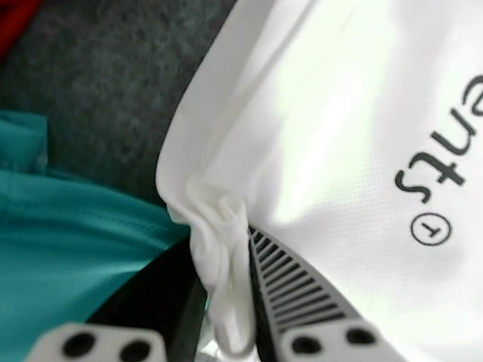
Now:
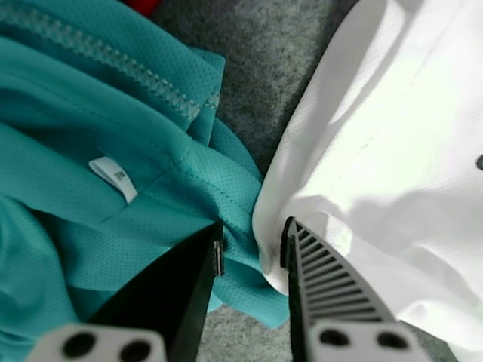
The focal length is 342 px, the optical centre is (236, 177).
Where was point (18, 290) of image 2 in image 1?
out of view
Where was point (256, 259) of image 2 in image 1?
hidden
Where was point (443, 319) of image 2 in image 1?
out of view
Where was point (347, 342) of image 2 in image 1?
on the gripper
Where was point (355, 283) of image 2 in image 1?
on the gripper
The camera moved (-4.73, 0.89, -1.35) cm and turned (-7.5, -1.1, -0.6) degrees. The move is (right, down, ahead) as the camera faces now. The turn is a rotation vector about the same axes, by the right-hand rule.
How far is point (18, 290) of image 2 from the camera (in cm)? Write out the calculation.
In image 1: out of view, so can't triangulate
Depth ≈ 13.1 cm
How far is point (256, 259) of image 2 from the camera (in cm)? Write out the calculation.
In image 1: hidden, so can't triangulate
Depth ≈ 13.3 cm
